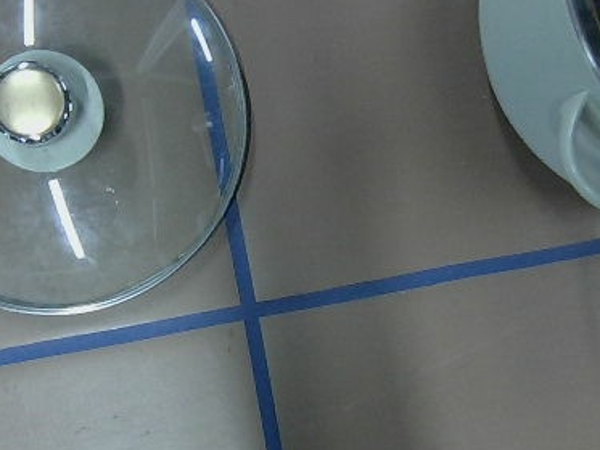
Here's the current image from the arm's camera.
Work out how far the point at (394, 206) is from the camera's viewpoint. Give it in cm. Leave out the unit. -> 48.4
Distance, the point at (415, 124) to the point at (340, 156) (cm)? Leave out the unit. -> 5.3
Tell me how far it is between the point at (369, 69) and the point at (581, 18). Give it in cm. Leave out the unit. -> 15.4
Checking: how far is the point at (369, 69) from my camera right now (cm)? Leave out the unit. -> 48.5
